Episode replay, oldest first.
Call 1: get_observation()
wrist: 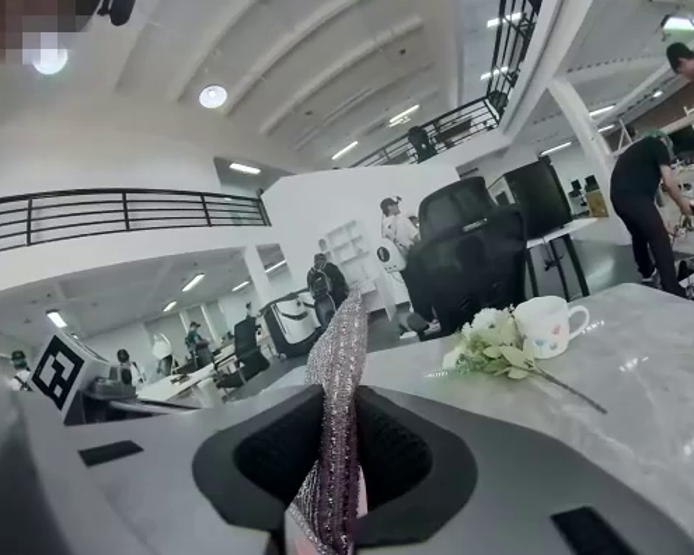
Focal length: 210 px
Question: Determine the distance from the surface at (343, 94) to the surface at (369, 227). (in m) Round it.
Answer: 3.4 m.

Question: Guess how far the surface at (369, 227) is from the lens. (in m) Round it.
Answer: 3.7 m.

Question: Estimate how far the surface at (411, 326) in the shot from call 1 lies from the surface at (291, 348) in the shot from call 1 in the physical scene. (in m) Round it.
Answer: 3.0 m.

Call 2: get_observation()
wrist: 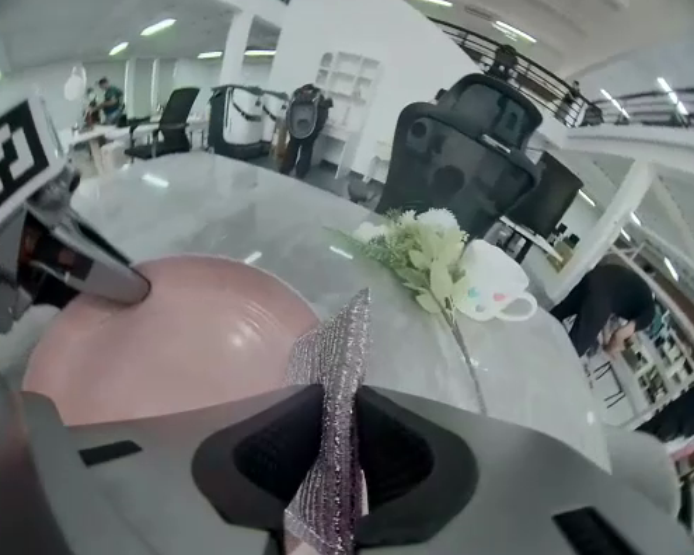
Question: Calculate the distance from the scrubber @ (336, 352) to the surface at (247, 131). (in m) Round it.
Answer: 3.6 m.

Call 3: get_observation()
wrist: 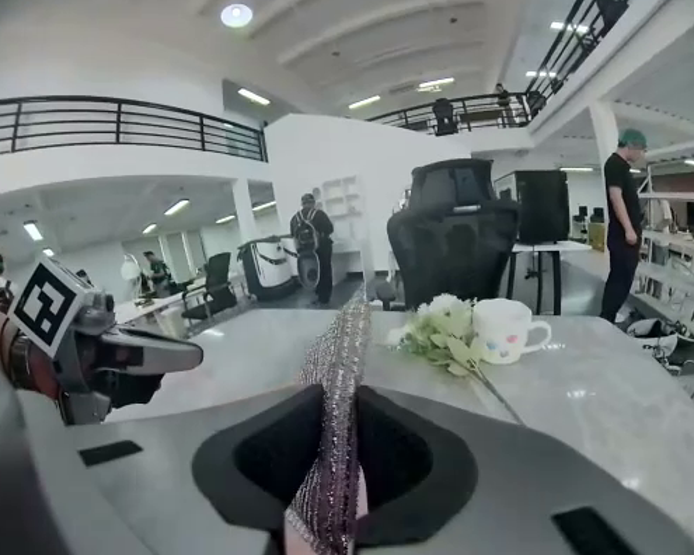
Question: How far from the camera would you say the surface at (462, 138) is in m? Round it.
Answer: 3.5 m.

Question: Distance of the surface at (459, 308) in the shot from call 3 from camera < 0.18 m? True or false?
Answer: False.

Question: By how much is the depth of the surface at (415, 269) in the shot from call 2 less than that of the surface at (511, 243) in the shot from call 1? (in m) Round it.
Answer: 0.4 m.

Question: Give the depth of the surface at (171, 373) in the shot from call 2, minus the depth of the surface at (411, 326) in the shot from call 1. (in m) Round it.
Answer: -1.0 m.

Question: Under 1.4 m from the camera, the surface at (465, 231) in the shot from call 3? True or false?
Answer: True.

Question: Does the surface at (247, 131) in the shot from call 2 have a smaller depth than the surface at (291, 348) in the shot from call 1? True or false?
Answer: True.

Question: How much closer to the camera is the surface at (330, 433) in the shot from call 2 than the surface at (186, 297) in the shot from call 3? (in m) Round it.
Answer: 2.2 m.

